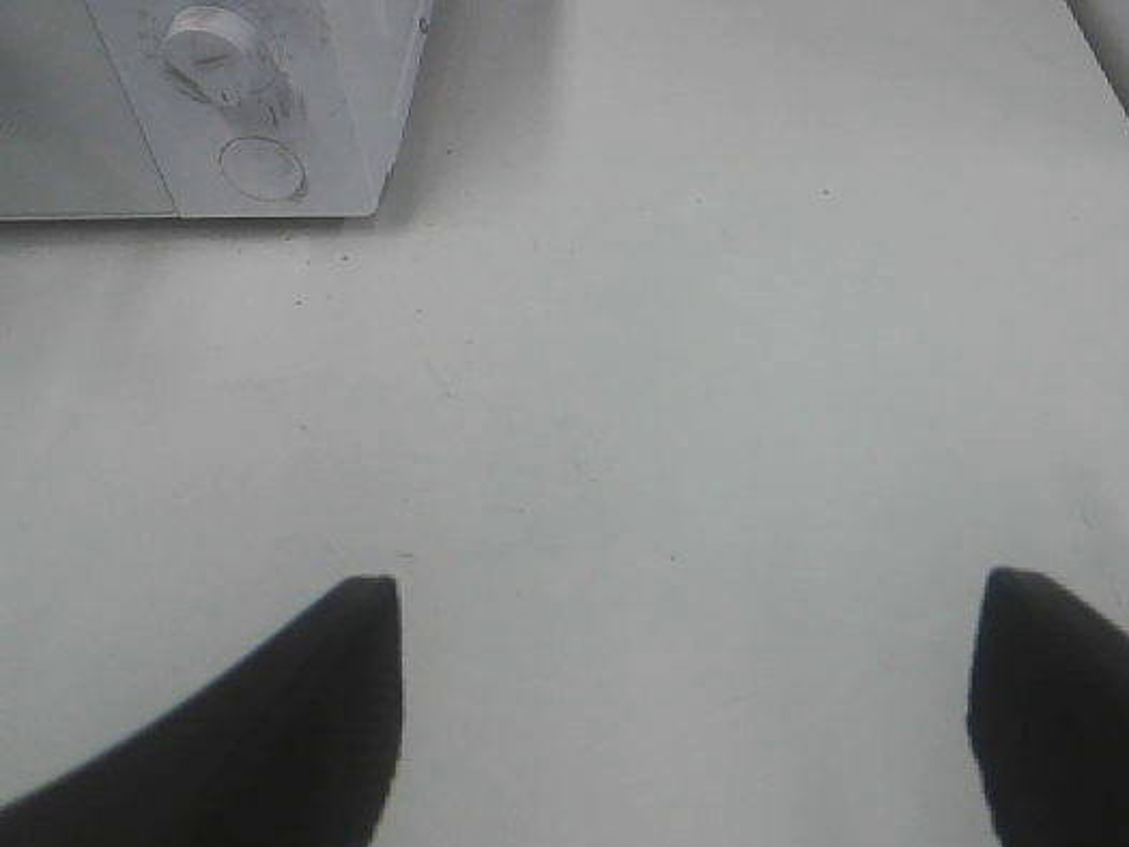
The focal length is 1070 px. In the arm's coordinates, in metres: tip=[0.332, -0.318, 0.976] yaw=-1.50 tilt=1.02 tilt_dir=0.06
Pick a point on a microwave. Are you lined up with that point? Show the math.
Microwave: pixel (325, 26)
Going straight down, the gripper lands: below the image
Offset right in the image ≈ -0.139 m
Offset up in the image ≈ 0.335 m
Image right, in the arm's axes = (cos(yaw), sin(yaw)) = (cos(-1.50), sin(-1.50)) = (0.071, -0.997)
Image up, in the arm's axes = (-sin(yaw), cos(yaw)) = (0.997, 0.071)
Move = offset right · image right + offset up · image up = -0.139 · (0.071, -0.997) + 0.335 · (0.997, 0.071) = (0.324, 0.162) m
Goal = tip + move = (0.332, -0.318) + (0.324, 0.162) = (0.656, -0.156) m
Length of the move = √(0.324² + 0.162²) = 0.362 m
Lined up (within 0.02 m)? 0.362 ≥ 0.02, so no
